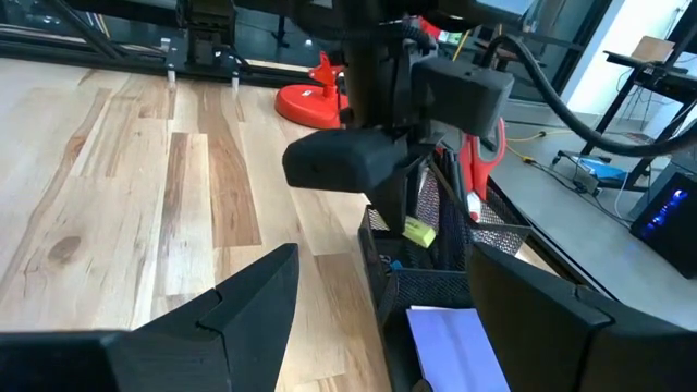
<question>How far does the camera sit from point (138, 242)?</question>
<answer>The depth is 301 mm.</answer>
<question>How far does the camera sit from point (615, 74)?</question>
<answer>The depth is 4730 mm.</answer>
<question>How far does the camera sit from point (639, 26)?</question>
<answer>The depth is 4429 mm.</answer>
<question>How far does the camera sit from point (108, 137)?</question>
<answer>The depth is 420 mm.</answer>
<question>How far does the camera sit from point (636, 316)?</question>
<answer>The depth is 62 mm.</answer>
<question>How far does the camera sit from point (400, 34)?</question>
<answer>The depth is 220 mm.</answer>
